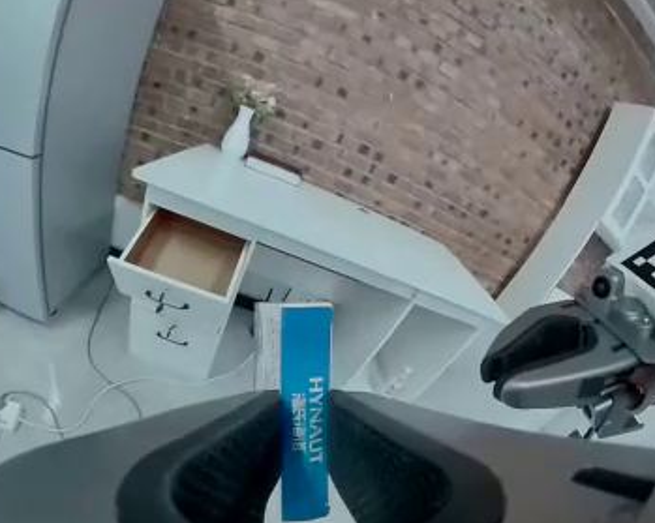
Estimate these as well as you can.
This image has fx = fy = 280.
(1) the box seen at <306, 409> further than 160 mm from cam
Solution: no
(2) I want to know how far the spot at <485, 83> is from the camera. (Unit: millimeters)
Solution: Estimated at 1153 mm.
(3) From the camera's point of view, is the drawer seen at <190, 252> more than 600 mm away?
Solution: yes
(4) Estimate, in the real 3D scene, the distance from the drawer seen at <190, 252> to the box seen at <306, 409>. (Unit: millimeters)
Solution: It comes to 862 mm.
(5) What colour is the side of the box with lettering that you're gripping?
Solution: Blue
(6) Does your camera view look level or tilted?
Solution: The view looks tilted, with the cabinet top sloping down towards the right.
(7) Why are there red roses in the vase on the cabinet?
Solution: The flowers in the vase aren't red roses; they look pale, whitish or cream.
